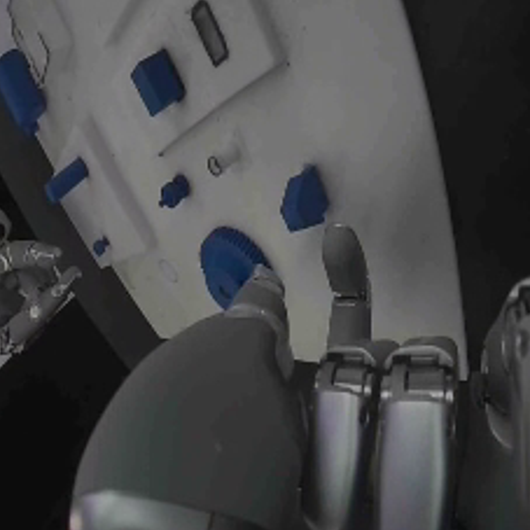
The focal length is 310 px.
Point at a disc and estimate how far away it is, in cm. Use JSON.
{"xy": [232, 265], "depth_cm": 19.7}
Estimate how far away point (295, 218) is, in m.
0.14
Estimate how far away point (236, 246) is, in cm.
19.1
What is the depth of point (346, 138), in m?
0.13
